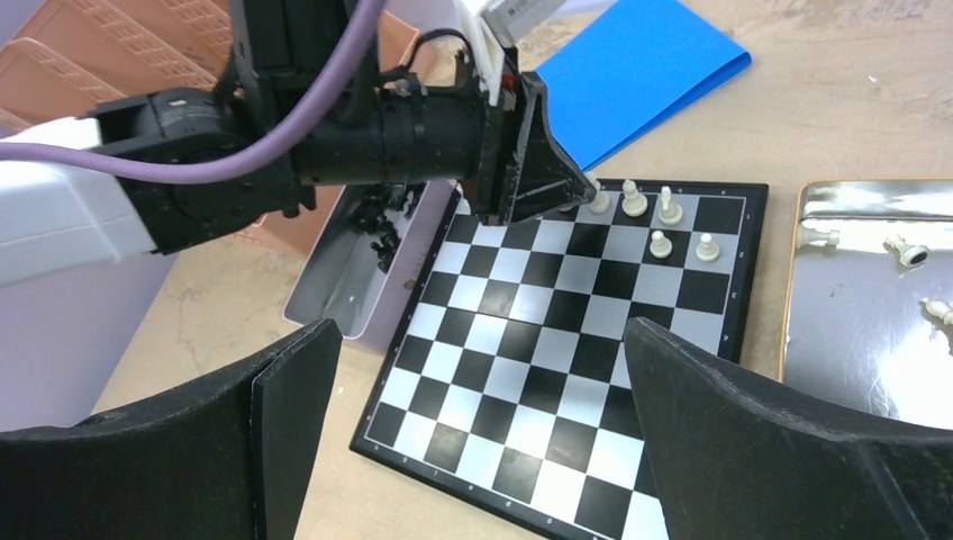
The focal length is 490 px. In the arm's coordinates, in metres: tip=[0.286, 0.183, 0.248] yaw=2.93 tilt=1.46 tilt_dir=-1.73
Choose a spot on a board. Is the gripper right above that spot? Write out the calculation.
Board: at (501, 419)
Spot straight below the gripper: (635, 459)
Error right in the image ≈ -0.093 m
Error up in the image ≈ 0.037 m
Image right, in the arm's axes = (cos(yaw), sin(yaw)) = (cos(2.93), sin(2.93)) = (-0.978, 0.210)
Image up, in the arm's axes = (-sin(yaw), cos(yaw)) = (-0.210, -0.978)
Move = error right × image right + error up × image up = -0.093 × (-0.978, 0.210) + 0.037 × (-0.210, -0.978) = (0.083, -0.056) m
Goal = tip + move = (0.286, 0.183) + (0.083, -0.056) = (0.369, 0.127) m
Distance to move = √(0.083² + (-0.056)²) = 0.100 m
Lined up (within 0.02 m)? 0.100 ≥ 0.02, so no
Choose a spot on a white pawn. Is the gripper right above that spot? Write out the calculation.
White pawn: at (633, 203)
Spot straight below the gripper: (635, 459)
Error right in the image ≈ 0.034 m
Error up in the image ≈ 0.190 m
Image right, in the arm's axes = (cos(yaw), sin(yaw)) = (cos(2.93), sin(2.93)) = (-0.978, 0.210)
Image up, in the arm's axes = (-sin(yaw), cos(yaw)) = (-0.210, -0.978)
Move = error right × image right + error up × image up = 0.034 × (-0.978, 0.210) + 0.190 × (-0.210, -0.978) = (-0.073, -0.179) m
Goal = tip + move = (0.286, 0.183) + (-0.073, -0.179) = (0.213, 0.004) m
Distance to move = √((-0.073)² + (-0.179)²) = 0.193 m
Lined up (within 0.02 m)? 0.193 ≥ 0.02, so no
